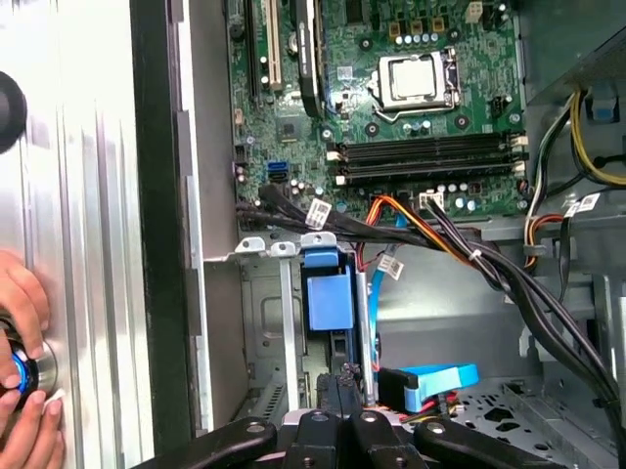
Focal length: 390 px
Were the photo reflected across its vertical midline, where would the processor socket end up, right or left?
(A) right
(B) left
B
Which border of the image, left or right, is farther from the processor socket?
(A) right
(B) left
B
